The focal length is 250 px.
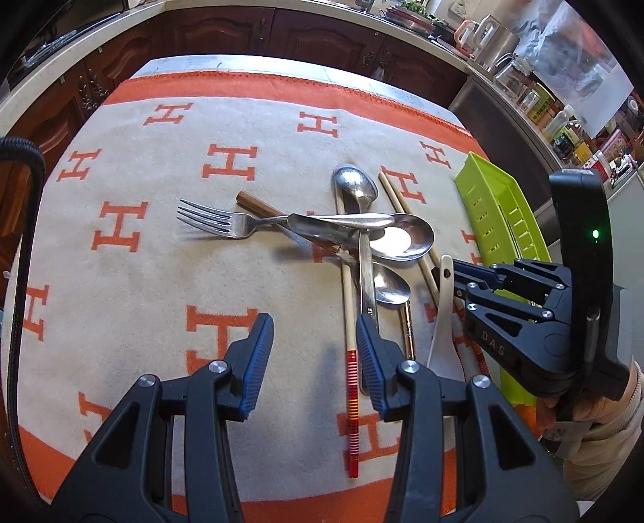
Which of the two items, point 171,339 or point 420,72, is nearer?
point 171,339

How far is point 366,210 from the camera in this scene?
201mm

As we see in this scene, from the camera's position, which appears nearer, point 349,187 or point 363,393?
point 363,393

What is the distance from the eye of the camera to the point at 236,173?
0.195 meters

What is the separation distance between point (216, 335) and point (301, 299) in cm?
6.0

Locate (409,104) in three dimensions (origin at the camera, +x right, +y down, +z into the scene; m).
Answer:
(0.180, -0.280, 0.384)

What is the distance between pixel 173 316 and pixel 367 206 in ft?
0.552

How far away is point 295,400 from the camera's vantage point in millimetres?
130

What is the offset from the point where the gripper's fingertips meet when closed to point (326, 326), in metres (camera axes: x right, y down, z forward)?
(0.008, 0.014, 0.027)

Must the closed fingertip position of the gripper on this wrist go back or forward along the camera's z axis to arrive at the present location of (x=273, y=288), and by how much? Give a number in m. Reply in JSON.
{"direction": "forward", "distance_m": 0.029}

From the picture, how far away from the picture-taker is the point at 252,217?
6.76 inches

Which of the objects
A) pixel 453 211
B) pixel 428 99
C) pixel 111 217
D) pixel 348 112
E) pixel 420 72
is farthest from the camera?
pixel 428 99

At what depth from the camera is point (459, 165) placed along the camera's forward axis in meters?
0.317

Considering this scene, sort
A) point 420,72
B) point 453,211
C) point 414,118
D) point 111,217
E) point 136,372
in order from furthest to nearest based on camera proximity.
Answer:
point 420,72 > point 414,118 > point 453,211 > point 111,217 > point 136,372

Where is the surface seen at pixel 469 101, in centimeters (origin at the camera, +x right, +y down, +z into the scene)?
(59.3, -58.2, 68.0)

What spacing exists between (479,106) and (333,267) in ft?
3.034

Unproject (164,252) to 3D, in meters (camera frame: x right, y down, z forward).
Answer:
(-0.104, 0.000, 0.149)

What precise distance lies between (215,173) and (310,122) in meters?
0.133

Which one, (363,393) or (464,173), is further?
(464,173)

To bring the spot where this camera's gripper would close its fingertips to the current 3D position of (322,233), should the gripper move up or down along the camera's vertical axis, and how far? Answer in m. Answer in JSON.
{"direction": "up", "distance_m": 0.047}

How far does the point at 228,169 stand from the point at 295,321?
0.137 meters

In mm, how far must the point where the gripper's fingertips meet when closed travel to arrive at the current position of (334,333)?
34

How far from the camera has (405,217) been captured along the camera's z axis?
19.6 centimetres

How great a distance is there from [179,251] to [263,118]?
17.4 cm

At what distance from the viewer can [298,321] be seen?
0.506ft

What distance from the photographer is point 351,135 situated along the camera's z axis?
0.865ft

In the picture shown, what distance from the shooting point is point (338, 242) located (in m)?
0.173
